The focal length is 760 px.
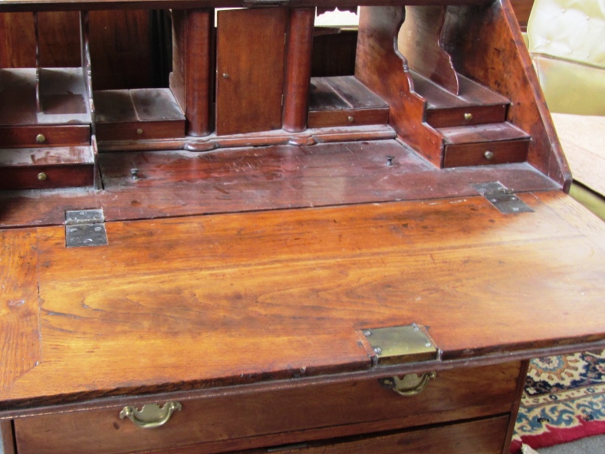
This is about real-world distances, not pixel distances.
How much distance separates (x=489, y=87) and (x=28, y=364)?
4.18 ft

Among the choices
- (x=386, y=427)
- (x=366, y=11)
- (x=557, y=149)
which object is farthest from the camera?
(x=366, y=11)

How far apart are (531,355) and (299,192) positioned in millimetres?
606

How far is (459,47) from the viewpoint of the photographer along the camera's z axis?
1.91 meters

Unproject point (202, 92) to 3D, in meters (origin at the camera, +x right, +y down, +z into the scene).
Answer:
(-0.22, -0.30, 1.70)

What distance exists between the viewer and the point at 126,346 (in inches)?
41.6

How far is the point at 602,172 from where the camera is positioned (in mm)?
2677

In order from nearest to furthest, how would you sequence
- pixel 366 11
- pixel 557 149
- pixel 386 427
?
1. pixel 386 427
2. pixel 557 149
3. pixel 366 11

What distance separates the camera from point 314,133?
1.81 m

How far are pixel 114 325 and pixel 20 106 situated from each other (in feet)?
2.25

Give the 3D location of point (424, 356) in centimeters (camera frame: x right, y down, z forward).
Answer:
(17, 19, 109)

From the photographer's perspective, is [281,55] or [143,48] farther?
[143,48]

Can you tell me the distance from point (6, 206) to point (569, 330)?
1.00 metres

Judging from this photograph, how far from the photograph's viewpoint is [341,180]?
1622 millimetres

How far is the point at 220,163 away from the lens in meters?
1.66

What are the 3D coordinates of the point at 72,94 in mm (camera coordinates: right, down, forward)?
(-492, -283, 1650)

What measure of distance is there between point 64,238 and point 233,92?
0.56 m

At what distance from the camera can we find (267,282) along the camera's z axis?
1.22 metres

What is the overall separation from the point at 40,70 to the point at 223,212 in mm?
630

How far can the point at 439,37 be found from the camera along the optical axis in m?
1.84

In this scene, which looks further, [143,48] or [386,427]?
[143,48]

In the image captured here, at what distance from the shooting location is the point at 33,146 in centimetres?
151
